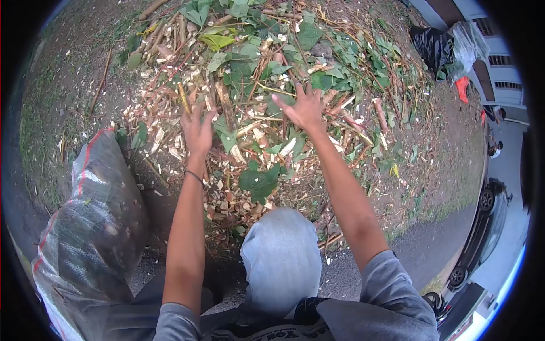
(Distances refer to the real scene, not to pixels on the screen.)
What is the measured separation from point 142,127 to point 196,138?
0.24 metres

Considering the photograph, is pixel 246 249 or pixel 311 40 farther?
pixel 311 40

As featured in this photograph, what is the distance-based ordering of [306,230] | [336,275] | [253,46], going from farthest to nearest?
[336,275], [253,46], [306,230]

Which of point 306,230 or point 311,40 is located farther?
point 311,40

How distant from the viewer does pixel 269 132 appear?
49.6 centimetres

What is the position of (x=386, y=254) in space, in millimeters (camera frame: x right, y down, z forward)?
(187, 131, 206)

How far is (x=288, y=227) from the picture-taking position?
0.28 metres

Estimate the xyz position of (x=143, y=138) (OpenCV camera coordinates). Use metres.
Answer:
(-0.390, -0.104, 0.439)

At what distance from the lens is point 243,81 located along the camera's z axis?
0.42 metres

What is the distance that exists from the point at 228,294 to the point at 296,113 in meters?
0.71

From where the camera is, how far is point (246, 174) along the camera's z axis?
49.5cm

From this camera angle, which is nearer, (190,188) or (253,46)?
(190,188)

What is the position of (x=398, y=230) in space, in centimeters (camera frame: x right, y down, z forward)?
(74.6, 33.8, 75.4)

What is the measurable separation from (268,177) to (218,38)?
1.478 feet

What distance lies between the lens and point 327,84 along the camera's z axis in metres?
0.48

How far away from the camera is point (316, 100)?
16.37 inches

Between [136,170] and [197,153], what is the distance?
0.938ft

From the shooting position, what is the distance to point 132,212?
303mm

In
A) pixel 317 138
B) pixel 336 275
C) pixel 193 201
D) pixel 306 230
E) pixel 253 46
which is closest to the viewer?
pixel 306 230

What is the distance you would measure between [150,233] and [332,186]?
23.46 inches

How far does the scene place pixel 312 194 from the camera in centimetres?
59.7

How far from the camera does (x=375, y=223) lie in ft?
0.85

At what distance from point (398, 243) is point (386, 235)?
175mm
